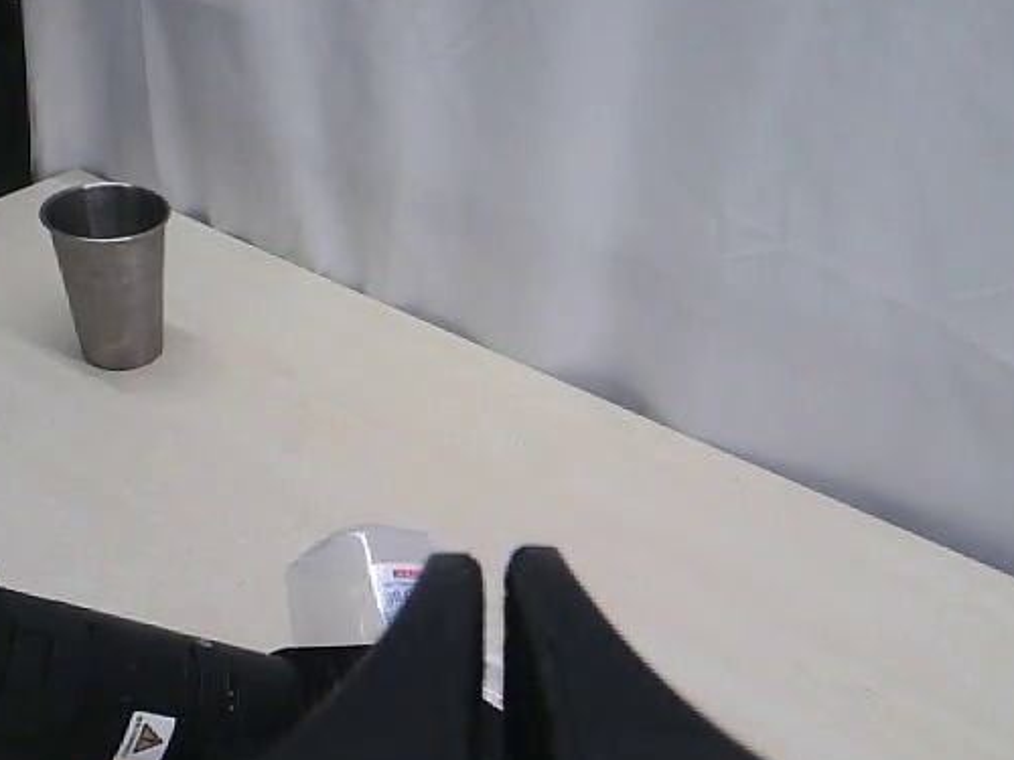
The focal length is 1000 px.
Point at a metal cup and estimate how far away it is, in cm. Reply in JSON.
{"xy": [106, 225], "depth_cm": 78.3}
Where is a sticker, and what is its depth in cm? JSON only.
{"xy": [147, 738], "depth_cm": 31.5}
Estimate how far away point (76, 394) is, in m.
0.753
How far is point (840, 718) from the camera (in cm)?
60.2
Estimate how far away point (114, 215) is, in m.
0.783
